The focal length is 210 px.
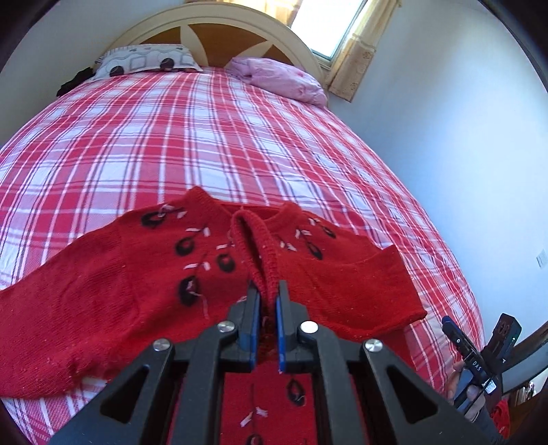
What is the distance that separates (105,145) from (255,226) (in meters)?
0.365

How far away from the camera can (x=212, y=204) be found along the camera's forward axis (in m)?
0.262

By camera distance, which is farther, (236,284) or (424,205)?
(424,205)

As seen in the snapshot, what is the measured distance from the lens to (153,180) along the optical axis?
0.879 ft

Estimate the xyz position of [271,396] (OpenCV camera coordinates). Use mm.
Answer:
(4, 153, 151)

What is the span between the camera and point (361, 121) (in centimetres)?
176.5

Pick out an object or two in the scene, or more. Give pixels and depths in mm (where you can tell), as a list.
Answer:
- wall [462, 137]
- pink pillow [281, 77]: 929 mm
- red knit sweater [137, 291]: 167 mm
- red plaid bed [239, 137]: 456 mm
- patterned grey pillow [147, 61]
- curved headboard [219, 31]

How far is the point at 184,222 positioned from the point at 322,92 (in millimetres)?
1322

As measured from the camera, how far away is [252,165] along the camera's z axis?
0.387 m

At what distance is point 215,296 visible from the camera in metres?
0.197

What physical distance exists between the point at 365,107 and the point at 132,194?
2.178 metres

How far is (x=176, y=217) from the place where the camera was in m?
0.238

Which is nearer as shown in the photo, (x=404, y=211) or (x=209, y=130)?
(x=209, y=130)

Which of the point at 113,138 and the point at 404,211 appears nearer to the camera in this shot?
the point at 113,138

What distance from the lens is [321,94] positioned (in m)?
1.097

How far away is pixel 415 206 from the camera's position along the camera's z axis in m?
0.646

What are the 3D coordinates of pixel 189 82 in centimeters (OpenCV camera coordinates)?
(-33.2, -63.9, 67.4)

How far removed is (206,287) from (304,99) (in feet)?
4.053
